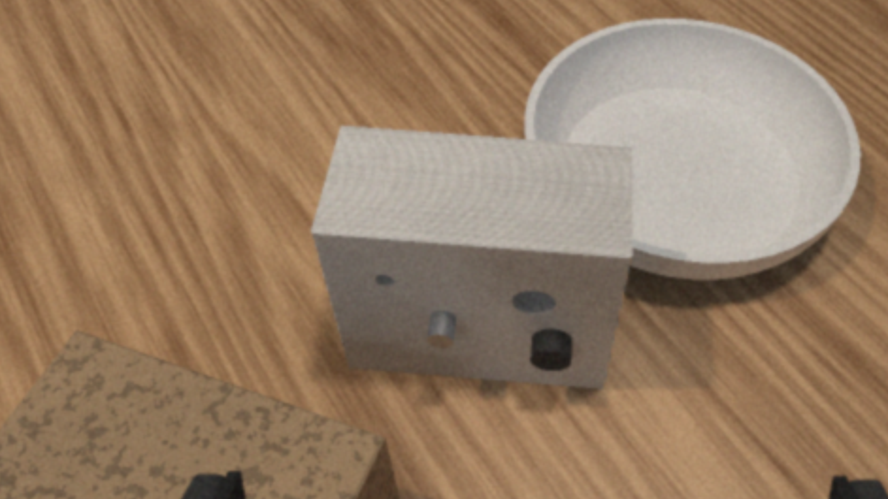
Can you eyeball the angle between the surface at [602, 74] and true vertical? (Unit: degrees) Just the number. 33
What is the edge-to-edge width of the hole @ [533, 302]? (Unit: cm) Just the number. 1.3
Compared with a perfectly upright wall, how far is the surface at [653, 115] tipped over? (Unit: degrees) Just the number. 90
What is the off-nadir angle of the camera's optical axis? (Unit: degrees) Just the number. 36
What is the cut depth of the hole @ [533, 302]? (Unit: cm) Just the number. 0.8
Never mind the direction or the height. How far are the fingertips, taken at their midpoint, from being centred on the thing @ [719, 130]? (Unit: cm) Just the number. 20.1
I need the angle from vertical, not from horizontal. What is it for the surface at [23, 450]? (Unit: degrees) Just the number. 90
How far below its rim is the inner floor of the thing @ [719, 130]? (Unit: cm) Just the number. 2.6
